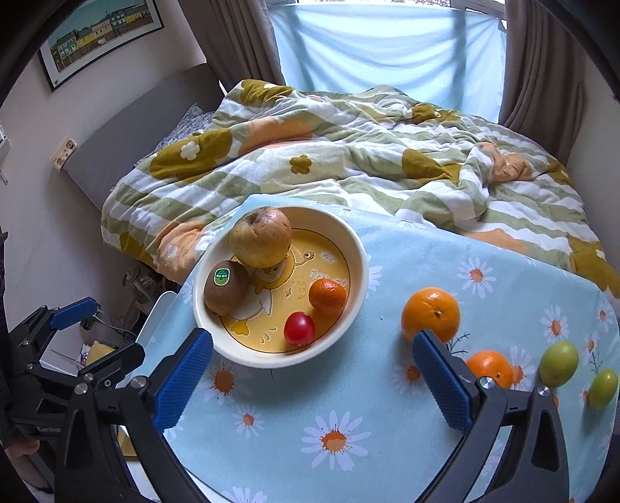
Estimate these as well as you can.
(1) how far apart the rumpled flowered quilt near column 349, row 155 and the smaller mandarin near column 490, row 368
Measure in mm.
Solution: 639 millimetres
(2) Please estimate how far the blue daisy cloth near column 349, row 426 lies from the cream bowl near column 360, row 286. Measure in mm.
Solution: 137 millimetres
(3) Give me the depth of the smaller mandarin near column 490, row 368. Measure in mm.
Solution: 147 millimetres
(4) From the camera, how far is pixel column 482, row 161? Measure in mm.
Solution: 513 millimetres
